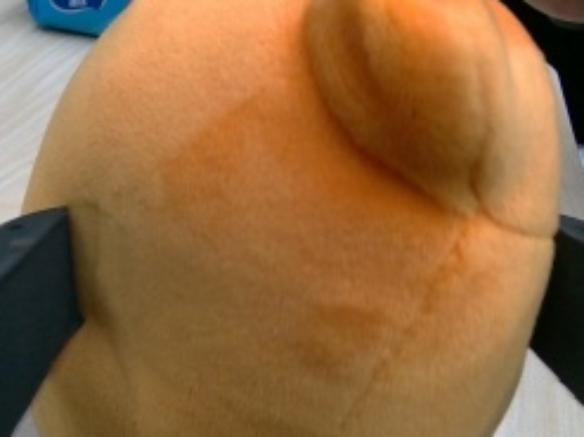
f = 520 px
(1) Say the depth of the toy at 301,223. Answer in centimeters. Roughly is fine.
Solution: 7 centimeters
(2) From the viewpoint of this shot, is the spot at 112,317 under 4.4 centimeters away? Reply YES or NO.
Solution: NO
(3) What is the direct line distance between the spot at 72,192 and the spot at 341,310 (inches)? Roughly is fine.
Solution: 2 inches
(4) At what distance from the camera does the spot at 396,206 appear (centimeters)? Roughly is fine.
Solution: 7 centimeters
